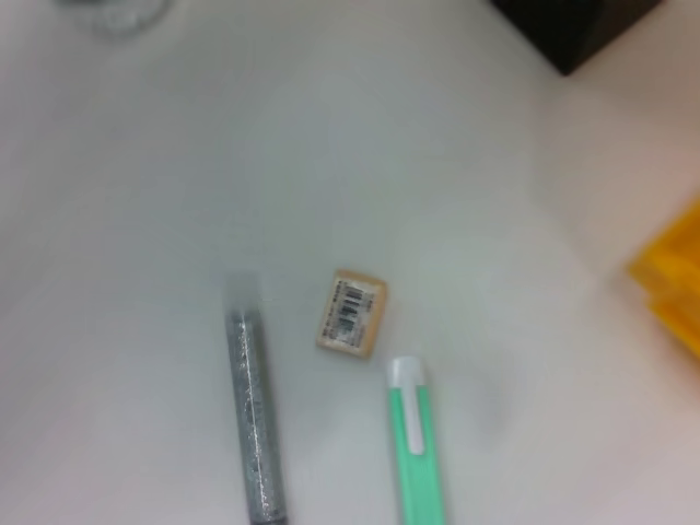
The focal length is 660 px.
Question: i need the depth for the spot at 516,300
Report lengths in inches.
Answer: It's 10.7 inches away.

Question: Could you estimate how far the spot at 582,384 is from the camera? Report lengths in inches.
Answer: Looks like 10.3 inches.

Question: What's the camera depth reading for the spot at 44,259? Report lengths in inches.
Answer: Around 11.1 inches.

Question: Depth of the spot at 141,246 from the viewer? Report lengths in inches.
Answer: 11.1 inches or so.

Question: Is the spot at 163,198 less than 30 inches from the camera?
Answer: Yes

Question: Checking: how far is the spot at 163,198 from the spot at 141,246? Report lengths in inches.
Answer: Around 0.9 inches.

Question: For this image, determine the depth of the spot at 334,314. Report lengths in inches.
Answer: About 10.2 inches from the camera.

Question: Estimate the camera's range to the spot at 220,198. Report lengths in inches.
Answer: I'd say 11.3 inches.

